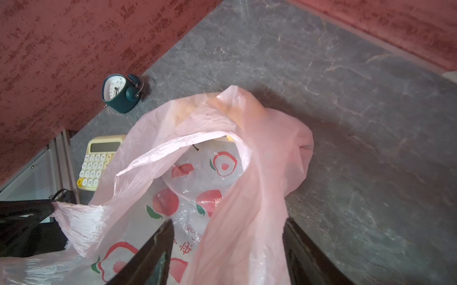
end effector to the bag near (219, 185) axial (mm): 177
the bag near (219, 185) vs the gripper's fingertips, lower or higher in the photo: higher
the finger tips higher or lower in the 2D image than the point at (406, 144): lower
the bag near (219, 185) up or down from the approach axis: down
